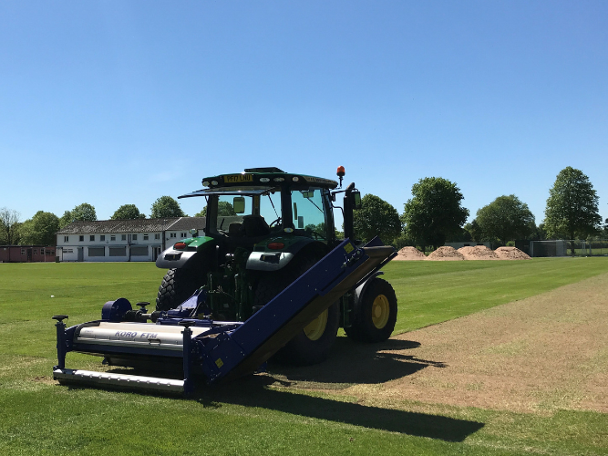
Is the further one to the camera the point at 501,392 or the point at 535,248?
the point at 535,248

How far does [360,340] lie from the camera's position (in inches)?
408

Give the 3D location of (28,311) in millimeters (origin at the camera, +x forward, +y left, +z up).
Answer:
(15091, 7282, -2207)

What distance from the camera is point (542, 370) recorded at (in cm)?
782

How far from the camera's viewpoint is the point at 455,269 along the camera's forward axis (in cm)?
3865

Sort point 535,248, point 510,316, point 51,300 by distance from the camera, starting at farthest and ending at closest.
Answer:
point 535,248
point 51,300
point 510,316

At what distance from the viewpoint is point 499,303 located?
1668 cm

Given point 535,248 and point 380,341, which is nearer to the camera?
point 380,341

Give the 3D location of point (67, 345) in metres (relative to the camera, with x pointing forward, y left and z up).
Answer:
(7.06, 2.92, -1.45)

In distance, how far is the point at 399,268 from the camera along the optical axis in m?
41.1

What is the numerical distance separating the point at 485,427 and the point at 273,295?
11.1 ft

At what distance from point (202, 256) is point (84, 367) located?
7.47ft

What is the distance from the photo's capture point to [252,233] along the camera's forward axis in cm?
888

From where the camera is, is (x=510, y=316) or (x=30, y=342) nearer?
(x=30, y=342)

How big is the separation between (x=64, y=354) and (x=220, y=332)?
205 centimetres

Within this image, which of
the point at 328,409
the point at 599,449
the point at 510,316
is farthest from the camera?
the point at 510,316

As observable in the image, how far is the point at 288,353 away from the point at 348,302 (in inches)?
92.7

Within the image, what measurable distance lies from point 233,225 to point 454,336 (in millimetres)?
4770

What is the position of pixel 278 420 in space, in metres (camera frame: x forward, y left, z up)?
(5.36, 0.24, -1.80)

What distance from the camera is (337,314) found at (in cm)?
864

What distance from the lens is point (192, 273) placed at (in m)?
9.07

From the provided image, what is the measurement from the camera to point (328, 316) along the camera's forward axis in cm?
844

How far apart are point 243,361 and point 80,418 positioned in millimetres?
1745
